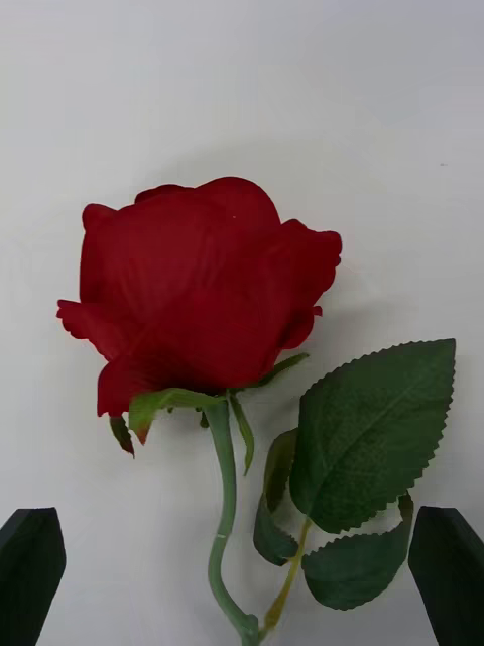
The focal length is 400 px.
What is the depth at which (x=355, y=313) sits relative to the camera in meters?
0.156

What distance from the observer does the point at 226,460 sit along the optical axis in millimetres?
141

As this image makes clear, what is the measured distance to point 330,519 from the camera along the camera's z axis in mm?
120

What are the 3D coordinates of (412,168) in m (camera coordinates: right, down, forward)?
(0.069, -0.062, 0.157)

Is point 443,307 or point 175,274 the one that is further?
point 443,307

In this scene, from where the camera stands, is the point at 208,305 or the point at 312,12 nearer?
the point at 208,305

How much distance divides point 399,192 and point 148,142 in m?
0.108

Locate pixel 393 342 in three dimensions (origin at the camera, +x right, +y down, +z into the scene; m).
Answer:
(0.060, 0.008, 0.153)

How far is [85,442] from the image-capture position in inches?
6.57

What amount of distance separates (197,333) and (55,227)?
4.47 inches

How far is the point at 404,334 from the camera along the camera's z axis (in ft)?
0.502

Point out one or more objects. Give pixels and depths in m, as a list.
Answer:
- stem (224,485): 0.147 m
- bloom (202,289): 0.098 m

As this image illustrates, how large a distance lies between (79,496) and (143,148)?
0.498 ft

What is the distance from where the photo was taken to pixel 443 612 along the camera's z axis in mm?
87

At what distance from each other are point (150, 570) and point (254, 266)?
135mm

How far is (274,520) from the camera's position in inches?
6.05

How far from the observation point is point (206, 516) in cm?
15.8
